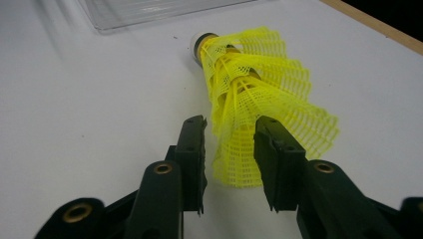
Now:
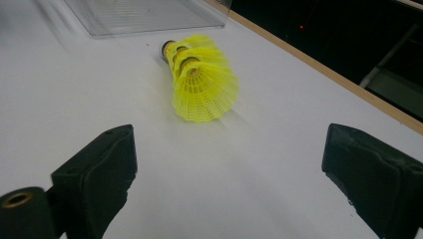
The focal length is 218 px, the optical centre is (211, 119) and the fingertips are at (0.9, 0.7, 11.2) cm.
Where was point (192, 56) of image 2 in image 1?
[248, 68]
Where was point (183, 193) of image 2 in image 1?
out of view
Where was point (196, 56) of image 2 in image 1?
[253, 67]
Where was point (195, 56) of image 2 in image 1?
[252, 67]
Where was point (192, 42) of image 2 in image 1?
[245, 40]
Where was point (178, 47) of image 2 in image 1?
[221, 45]
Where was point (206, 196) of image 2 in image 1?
out of view
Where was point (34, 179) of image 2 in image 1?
out of view
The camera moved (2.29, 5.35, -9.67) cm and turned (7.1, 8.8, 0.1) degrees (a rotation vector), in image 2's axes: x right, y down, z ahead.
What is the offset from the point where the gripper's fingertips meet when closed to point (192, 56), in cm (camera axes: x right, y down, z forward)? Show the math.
Match in image 1: (248, 68)
Lens distortion: small
Corrected for the turn = (248, 68) rotated by (-7.1, -8.8, -0.1) degrees = (214, 96)
Parallax in y = 96 − 56 = 40 px
Pixels from centre = 96 − 119 = -23 px
Depth = (focal length × move down − pixels from centre × move ahead) / parallax = (218 × 5.35 − (-23) × (-9.67)) / 40 = (1166.3 − 222.41) / 40 = 943.89 / 40 = 23.6 cm
Right of the camera = (x − centre x) × depth / focal length = (192 − 211) × 23.6 / 218 = -2.1 cm
Down from the camera = (y − centre y) × depth / focal length = (56 − 119) × 23.6 / 218 = -6.8 cm
From the fingertips = (right, down, depth) − fingertips = (-2.1, -6.8, 23.6) − (0.9, 0.7, 11.2) = (-3.0, -7.5, 12.4) cm
Between the fingers? no
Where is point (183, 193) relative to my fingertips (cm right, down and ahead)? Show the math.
Match in image 1: out of view, so can't triangulate
Depth ≈ 16.6 cm
Right of the camera = (x − centre x) × depth / focal length = (183 − 211) × 16.6 / 218 = -2.1 cm
Down from the camera = (y − centre y) × depth / focal length = (193 − 119) × 16.6 / 218 = 5.6 cm
From the fingertips = (right, down, depth) − fingertips = (-2.1, 5.6, 16.6) − (0.9, 0.7, 11.2) = (-3.0, 4.9, 5.4) cm
Between the fingers? no
